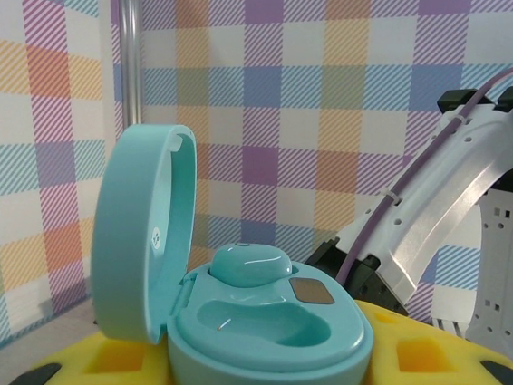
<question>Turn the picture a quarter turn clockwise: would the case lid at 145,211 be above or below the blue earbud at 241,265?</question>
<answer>above</answer>
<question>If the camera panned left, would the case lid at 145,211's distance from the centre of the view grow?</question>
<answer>no</answer>
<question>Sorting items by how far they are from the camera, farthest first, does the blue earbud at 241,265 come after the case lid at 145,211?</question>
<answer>no</answer>
